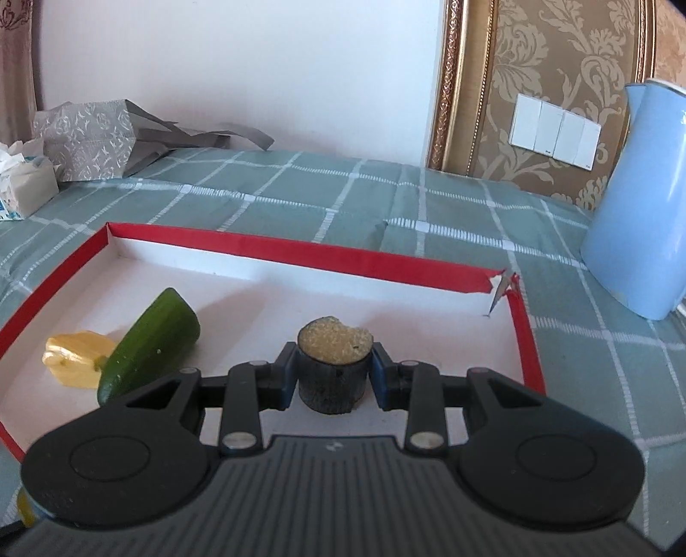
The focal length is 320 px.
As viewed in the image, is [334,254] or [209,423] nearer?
[209,423]

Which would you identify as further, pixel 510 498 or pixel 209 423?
pixel 209 423

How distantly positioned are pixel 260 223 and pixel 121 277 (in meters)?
0.14

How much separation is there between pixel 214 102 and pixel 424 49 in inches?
17.69

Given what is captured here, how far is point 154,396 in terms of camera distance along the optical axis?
0.07 metres

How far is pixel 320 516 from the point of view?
39 mm

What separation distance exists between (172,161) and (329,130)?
31.2cm

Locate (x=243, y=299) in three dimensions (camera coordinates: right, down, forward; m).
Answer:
(-0.059, 0.018, 0.208)

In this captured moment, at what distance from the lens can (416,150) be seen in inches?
22.69

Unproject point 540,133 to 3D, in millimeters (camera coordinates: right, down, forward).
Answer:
(341, -228, 409)

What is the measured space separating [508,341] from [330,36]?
22.86 inches

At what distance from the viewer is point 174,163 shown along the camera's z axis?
1.398 feet

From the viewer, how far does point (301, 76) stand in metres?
0.54

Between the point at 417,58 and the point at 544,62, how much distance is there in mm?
230

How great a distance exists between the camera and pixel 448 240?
0.939 feet

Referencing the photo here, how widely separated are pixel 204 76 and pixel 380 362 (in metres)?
0.71

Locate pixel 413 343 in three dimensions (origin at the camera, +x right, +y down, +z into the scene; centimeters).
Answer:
(4.8, 4.3, 18.4)

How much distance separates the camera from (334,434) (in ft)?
0.46

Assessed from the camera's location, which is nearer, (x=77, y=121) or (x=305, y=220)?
(x=305, y=220)

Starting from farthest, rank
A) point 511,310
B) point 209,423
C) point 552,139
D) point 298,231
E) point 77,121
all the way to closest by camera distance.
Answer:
1. point 552,139
2. point 77,121
3. point 298,231
4. point 511,310
5. point 209,423

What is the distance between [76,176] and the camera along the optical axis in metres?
0.37

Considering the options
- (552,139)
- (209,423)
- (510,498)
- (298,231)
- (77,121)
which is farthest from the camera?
(552,139)

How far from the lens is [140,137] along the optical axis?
0.38m
